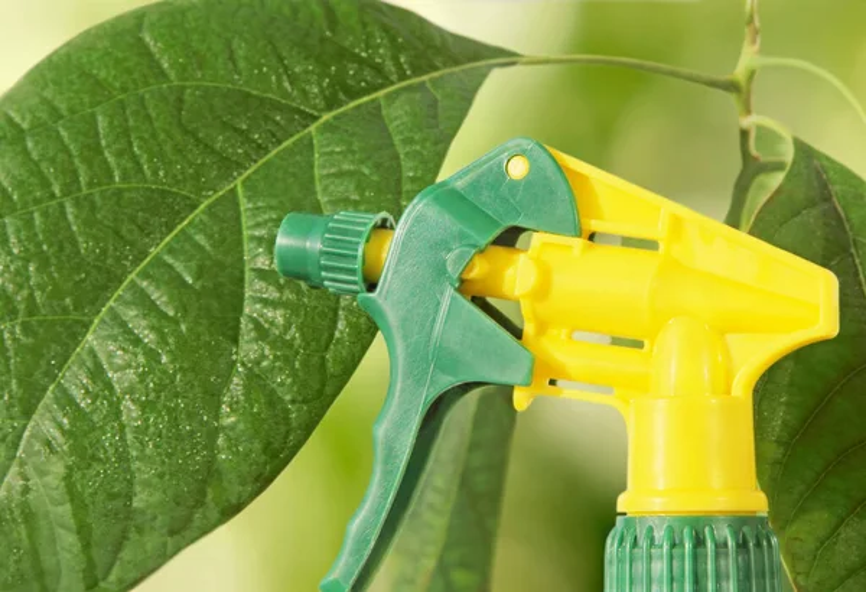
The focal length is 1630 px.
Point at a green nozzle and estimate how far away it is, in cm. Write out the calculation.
Position in the image: (326, 249)
Edges: (274, 257), (393, 225)
Apparent size = sqrt((393 - 274)^2 + (257 - 225)^2) = 123 px
True size: about 2.6 cm
Depth = focal length * true size / apparent size = 1630 * 2.6 / 123 = 34.5 cm
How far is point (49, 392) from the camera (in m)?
0.379
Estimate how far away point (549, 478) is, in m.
0.392
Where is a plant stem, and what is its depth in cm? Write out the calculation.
Position in the image: (640, 65)
Edges: (518, 59), (738, 85)
Apparent size = sqrt((738 - 518)^2 + (85 - 59)^2) = 222 px
True size: about 5.5 cm
Depth = focal length * true size / apparent size = 1630 * 5.5 / 222 = 40.4 cm
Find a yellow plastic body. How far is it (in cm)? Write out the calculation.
Position in the image: (673, 324)
Edges: (374, 233), (764, 497)
Apparent size = sqrt((764 - 374)^2 + (497 - 233)^2) = 471 px
True size: about 9.3 cm
Depth = focal length * true size / apparent size = 1630 * 9.3 / 471 = 32.2 cm
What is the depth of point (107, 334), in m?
0.383
